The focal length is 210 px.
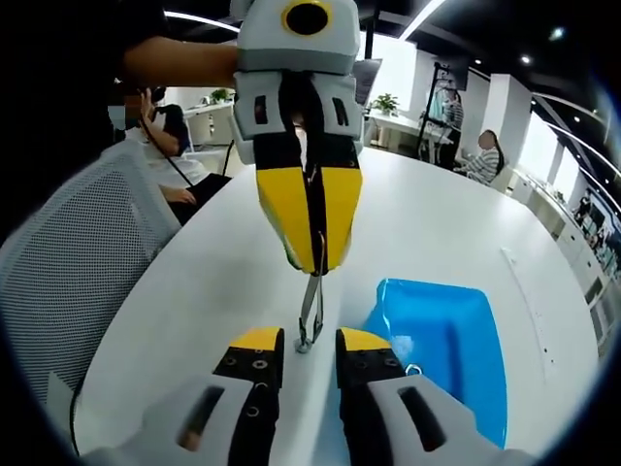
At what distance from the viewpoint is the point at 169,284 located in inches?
7.31

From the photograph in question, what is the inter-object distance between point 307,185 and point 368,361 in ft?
0.268

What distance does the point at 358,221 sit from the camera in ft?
0.998

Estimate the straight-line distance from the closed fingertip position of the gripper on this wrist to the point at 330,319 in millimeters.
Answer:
58

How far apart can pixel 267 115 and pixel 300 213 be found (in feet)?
0.193

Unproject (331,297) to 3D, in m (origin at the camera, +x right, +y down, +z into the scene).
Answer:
(0.020, 0.061, 0.201)

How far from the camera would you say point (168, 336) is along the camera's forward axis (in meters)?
0.142

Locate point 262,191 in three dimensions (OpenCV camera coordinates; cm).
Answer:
(-2.1, -2.0, 8.6)

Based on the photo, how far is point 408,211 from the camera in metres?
0.345

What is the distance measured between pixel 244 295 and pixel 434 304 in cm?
18.5

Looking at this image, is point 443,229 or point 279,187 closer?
point 279,187

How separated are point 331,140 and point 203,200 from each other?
730 mm

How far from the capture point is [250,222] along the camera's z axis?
0.923ft

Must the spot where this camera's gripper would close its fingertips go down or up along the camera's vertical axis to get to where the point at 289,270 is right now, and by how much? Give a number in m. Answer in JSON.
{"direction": "up", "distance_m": 0.026}

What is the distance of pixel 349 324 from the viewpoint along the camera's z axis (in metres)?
0.179

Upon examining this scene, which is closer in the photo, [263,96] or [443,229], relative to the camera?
[263,96]

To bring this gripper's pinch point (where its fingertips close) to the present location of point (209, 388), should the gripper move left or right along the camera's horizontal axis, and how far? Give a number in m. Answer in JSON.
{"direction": "left", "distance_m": 0.041}

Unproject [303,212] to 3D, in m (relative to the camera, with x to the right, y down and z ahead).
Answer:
(-0.003, -0.011, 0.087)

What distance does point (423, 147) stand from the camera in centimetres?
191.1

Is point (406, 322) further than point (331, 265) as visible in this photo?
Yes

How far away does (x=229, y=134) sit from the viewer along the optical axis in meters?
2.868

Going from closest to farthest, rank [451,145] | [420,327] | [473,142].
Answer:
[420,327] → [451,145] → [473,142]

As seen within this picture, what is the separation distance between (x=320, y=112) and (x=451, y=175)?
706 millimetres

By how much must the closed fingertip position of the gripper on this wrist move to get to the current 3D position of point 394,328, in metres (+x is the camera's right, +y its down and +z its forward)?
(0.076, 0.026, 0.047)

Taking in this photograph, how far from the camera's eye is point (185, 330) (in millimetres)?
152

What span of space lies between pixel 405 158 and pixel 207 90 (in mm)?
3901

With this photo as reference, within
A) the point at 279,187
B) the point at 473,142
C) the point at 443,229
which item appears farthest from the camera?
the point at 473,142
